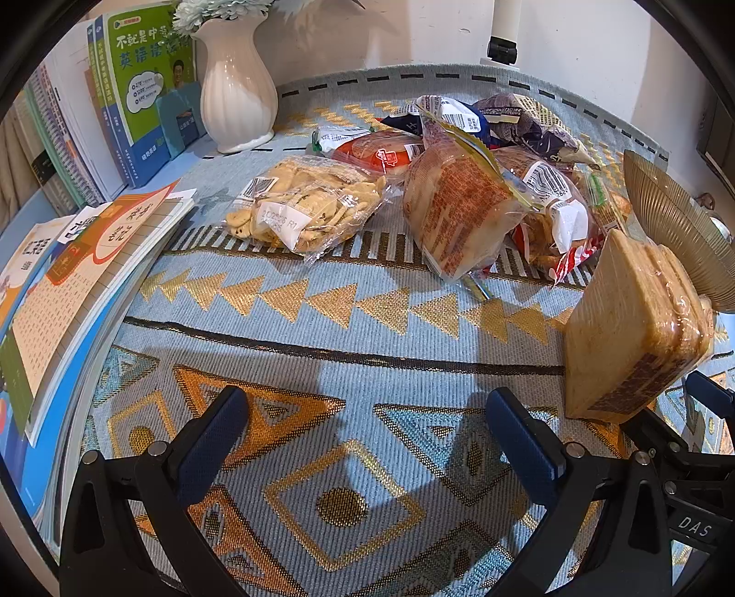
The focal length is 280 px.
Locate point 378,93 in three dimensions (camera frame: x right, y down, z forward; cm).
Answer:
(1.4, -23.3, 24.4)

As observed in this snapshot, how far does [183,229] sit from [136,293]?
6.2cm

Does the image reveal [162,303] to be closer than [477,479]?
No

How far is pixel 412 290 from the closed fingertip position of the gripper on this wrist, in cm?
4.8

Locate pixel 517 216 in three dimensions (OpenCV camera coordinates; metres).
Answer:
(0.053, -0.031, 0.084)

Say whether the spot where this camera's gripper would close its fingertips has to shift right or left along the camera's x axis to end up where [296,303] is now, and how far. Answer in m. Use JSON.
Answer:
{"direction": "left", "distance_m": 0.032}

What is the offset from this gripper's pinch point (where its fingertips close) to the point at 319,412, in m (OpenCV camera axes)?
(-0.017, 0.005, -0.031)

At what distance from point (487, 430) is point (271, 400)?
84mm

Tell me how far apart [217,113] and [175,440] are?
0.285m

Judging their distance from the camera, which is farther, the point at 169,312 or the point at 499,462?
the point at 169,312

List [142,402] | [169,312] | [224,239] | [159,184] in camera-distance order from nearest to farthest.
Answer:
[142,402]
[169,312]
[224,239]
[159,184]

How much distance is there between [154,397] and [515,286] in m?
0.187

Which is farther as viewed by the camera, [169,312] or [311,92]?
[311,92]

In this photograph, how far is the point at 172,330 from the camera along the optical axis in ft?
0.394

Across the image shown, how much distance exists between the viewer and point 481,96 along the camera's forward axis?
206mm

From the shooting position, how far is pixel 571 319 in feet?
0.356

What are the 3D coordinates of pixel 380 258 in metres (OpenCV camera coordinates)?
(0.008, -0.025, 0.146)

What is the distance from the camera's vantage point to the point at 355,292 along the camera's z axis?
13.3 cm

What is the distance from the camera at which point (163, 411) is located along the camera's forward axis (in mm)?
95

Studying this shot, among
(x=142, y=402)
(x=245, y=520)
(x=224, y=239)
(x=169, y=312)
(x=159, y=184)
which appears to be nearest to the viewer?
(x=245, y=520)

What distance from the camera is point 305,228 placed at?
0.127 meters

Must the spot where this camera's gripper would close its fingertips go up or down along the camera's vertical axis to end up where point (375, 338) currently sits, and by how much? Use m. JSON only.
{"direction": "up", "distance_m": 0.022}

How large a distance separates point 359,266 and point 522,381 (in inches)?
3.74

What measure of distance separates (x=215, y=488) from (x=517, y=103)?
10.75 inches

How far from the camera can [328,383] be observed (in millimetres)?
106

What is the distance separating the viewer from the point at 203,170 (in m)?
0.232

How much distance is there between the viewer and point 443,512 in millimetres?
76
